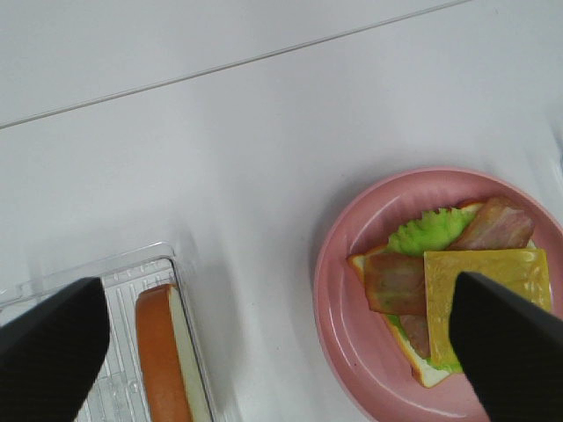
In standard image coordinates, where y grows downward, which of the cheese slice at (519, 268) or the bread slice at (167, 356) has the smaller y value? Answer: The cheese slice.
If a tool sweeps the cheese slice at (519, 268) rightward in the camera image, does the cheese slice at (519, 268) get closer to the bread slice at (167, 356)? Answer: No.
Would shifting the gripper to the right, as the camera sees it, shrink its sideways misalignment with the bread slice at (167, 356)? Answer: No.
Suppose a lens blur is added that grows stronger with distance from the camera. Which of the cheese slice at (519, 268) or the bread slice at (167, 356) would be more blurred? Answer: The cheese slice.
Where, left or right, would the cheese slice at (519, 268) be in a left-right mirrored copy of the picture? Answer: Left.
If the two vertical halves of the frame changed places, would the part of the pink plate at (366, 360) be found to the left of the centre line? Answer: Yes.
